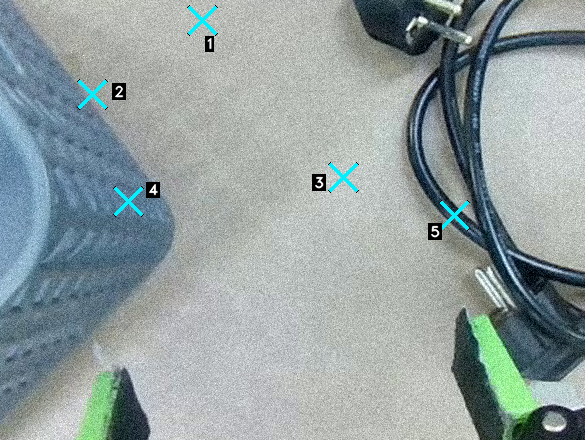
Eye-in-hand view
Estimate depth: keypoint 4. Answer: Keypoint 4 sits about 19.1 cm away.
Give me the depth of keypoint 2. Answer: I'd say 25.6 cm.
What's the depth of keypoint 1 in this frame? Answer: Approximately 25.1 cm.
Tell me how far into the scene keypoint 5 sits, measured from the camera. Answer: Roughly 22.8 cm.
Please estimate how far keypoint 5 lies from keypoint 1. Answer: 13.9 cm
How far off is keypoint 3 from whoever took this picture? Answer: 24.1 cm.
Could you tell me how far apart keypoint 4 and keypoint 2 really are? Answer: Somewhere around 9.1 cm.
